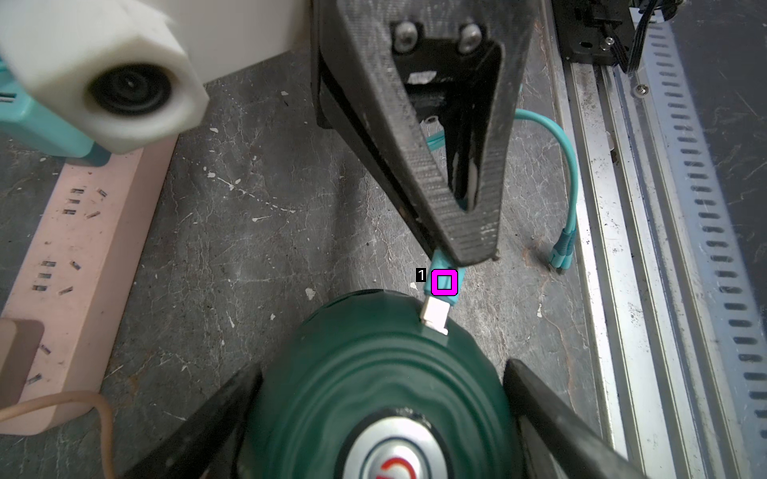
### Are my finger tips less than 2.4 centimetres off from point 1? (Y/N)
N

